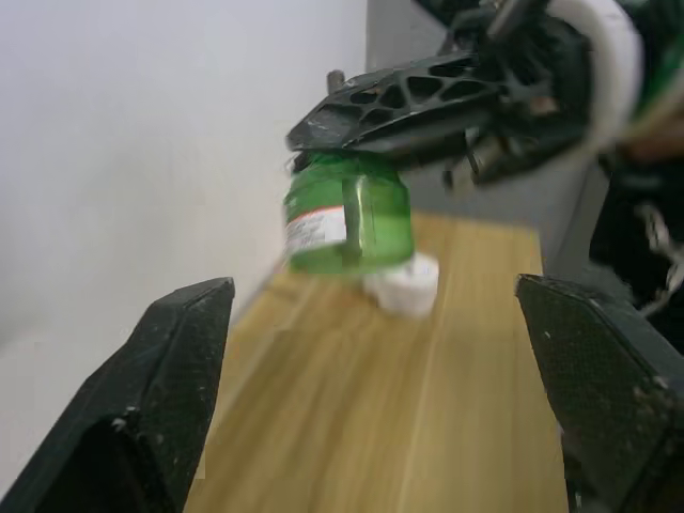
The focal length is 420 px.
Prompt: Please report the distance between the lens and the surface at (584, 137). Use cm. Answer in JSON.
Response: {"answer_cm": 13.8}

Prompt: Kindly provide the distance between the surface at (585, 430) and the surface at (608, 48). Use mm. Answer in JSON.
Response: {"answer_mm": 114}

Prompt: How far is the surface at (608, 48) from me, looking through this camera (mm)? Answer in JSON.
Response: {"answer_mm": 127}

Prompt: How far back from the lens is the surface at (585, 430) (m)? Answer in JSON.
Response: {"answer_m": 0.074}

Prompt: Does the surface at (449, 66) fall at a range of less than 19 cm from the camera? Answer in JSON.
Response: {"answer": true}

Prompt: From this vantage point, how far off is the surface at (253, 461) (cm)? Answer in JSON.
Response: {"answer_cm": 30.9}

